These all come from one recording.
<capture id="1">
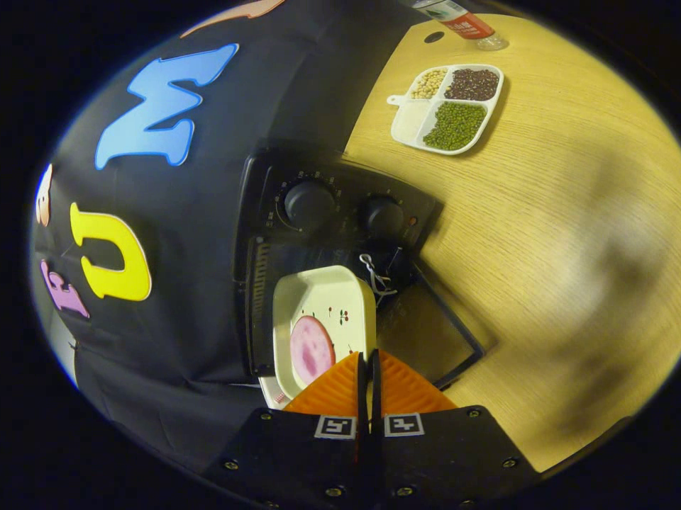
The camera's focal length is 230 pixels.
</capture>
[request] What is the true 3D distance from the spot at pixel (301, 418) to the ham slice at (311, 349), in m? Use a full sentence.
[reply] Going straight from the spot at pixel (301, 418) to the ham slice at (311, 349) covers 0.129 m.
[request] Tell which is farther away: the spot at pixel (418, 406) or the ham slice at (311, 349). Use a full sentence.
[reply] Comparing how far the spot at pixel (418, 406) and the ham slice at (311, 349) are from the camera, the farther is the ham slice at (311, 349).
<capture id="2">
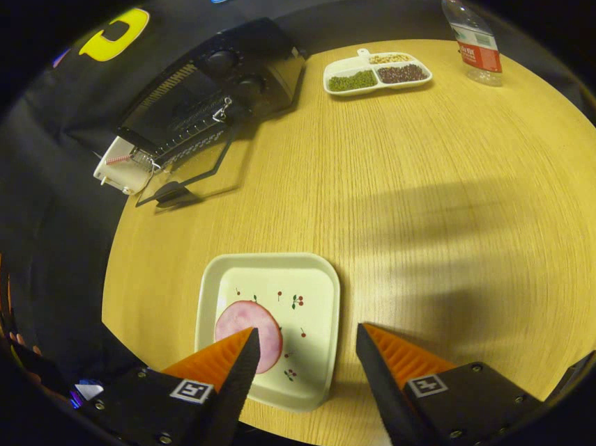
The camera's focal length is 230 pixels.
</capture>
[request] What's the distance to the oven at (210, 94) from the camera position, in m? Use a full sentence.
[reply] Along the camera's viewing axis, the oven at (210, 94) is 0.352 m out.
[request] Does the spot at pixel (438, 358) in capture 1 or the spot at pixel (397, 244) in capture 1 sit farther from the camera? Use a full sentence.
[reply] Between the spot at pixel (397, 244) in capture 1 and the spot at pixel (438, 358) in capture 1, the one that lies farther from the camera is the spot at pixel (397, 244) in capture 1.
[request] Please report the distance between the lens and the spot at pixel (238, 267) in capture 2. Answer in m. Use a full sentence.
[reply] From the lens, the spot at pixel (238, 267) in capture 2 is about 0.214 m away.
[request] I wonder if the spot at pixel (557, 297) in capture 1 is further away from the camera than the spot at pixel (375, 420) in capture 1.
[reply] yep
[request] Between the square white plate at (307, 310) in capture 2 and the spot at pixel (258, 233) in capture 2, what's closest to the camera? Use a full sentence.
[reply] In the comparison between the square white plate at (307, 310) in capture 2 and the spot at pixel (258, 233) in capture 2, the closer to the camera is the square white plate at (307, 310) in capture 2.
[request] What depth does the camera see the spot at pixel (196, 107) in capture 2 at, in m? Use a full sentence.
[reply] Seen from the camera, the spot at pixel (196, 107) in capture 2 lies at a depth of 0.364 m.
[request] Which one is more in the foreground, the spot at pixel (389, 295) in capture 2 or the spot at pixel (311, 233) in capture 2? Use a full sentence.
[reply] Between the spot at pixel (389, 295) in capture 2 and the spot at pixel (311, 233) in capture 2, the lens is nearest to the spot at pixel (389, 295) in capture 2.
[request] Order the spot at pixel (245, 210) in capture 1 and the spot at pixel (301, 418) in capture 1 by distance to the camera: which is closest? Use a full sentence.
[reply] The spot at pixel (245, 210) in capture 1 and the spot at pixel (301, 418) in capture 1 differ in depth, and the closer of them is the spot at pixel (301, 418) in capture 1.
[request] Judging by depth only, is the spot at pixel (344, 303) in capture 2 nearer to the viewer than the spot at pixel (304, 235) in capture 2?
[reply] yep
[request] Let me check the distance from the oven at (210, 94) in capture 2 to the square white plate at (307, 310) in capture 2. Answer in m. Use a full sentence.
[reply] From the oven at (210, 94) in capture 2 to the square white plate at (307, 310) in capture 2 it is 0.457 m.
